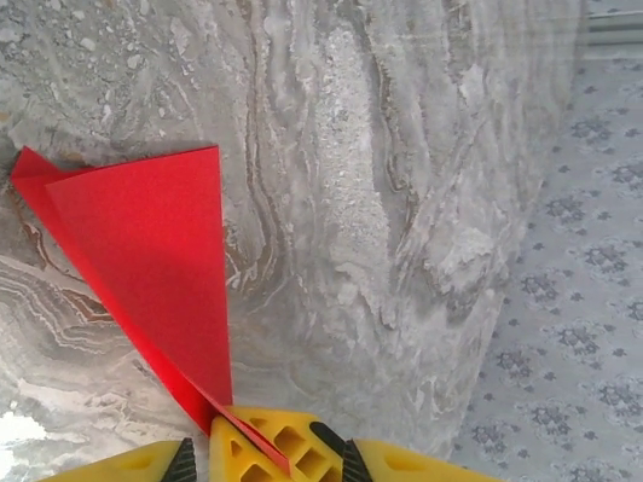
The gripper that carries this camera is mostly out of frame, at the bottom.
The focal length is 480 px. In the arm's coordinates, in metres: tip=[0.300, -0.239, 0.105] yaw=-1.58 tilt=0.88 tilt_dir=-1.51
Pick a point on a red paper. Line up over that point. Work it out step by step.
Red paper: pixel (137, 225)
Going straight down, the gripper lands at: (40, 326)
Error right in the picture ≈ 0.037 m
Error up in the picture ≈ 0.026 m
Picture right, in the arm's axes = (cos(yaw), sin(yaw)) = (cos(-1.58), sin(-1.58)) = (-0.009, -1.000)
Picture up, in the arm's axes = (-sin(yaw), cos(yaw)) = (1.000, -0.009)
Move = error right * picture right + error up * picture up = 0.037 * (-0.009, -1.000) + 0.026 * (1.000, -0.009) = (0.026, -0.037) m
Goal = tip + move = (0.300, -0.239) + (0.026, -0.037) = (0.326, -0.276) m
Length of the move = sqrt(0.026^2 + (-0.037)^2) = 0.045 m
Lined up to begin with (within 0.02 m)? 0.045 >= 0.02, so no
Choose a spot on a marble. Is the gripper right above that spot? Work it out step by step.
Marble: pixel (383, 128)
Going straight down, the gripper lands at: (40, 326)
Error right in the picture ≈ 0.214 m
Error up in the picture ≈ 0.048 m
Picture right, in the arm's axes = (cos(yaw), sin(yaw)) = (cos(-1.58), sin(-1.58)) = (-0.009, -1.000)
Picture up, in the arm's axes = (-sin(yaw), cos(yaw)) = (1.000, -0.009)
Move = error right * picture right + error up * picture up = 0.214 * (-0.009, -1.000) + 0.048 * (1.000, -0.009) = (0.046, -0.214) m
Goal = tip + move = (0.300, -0.239) + (0.046, -0.214) = (0.346, -0.453) m
Length of the move = sqrt(0.046^2 + (-0.214)^2) = 0.219 m
Lined up (within 0.02 m)? 0.219 >= 0.02, so no
